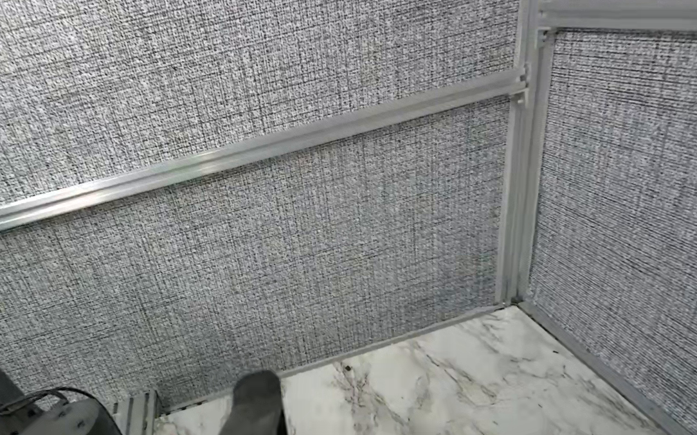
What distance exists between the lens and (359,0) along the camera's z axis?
65.3 centimetres

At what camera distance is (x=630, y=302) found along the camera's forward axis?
2.295 ft

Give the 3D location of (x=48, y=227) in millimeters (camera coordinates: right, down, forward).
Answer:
(-460, 12, 595)

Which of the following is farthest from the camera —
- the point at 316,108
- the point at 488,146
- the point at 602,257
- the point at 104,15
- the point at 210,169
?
the point at 488,146

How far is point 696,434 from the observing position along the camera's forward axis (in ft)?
2.079

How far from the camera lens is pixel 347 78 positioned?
683mm

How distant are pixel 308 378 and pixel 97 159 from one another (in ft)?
1.608

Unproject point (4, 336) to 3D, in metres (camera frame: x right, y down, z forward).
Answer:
(-0.575, 0.183, 0.622)

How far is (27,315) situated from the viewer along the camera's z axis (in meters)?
0.626

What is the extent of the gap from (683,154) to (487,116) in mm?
270

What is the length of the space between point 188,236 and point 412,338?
0.446 meters

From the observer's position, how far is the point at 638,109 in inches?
25.04

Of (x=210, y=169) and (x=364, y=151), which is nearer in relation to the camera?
(x=210, y=169)

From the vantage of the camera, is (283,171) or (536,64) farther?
(536,64)

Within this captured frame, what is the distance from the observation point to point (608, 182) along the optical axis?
69.7cm

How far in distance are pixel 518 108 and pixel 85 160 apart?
2.266ft

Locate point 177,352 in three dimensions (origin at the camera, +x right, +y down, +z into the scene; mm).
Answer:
(-319, 233, 741)

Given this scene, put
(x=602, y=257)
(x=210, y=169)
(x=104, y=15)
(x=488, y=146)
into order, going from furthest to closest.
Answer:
1. (x=488, y=146)
2. (x=602, y=257)
3. (x=210, y=169)
4. (x=104, y=15)

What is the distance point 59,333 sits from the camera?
25.73 inches

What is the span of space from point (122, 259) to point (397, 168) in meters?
0.481

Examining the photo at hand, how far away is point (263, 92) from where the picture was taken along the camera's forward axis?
646mm

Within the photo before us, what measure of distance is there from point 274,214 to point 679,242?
54.5 centimetres

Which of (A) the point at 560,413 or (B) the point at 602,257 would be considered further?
(B) the point at 602,257
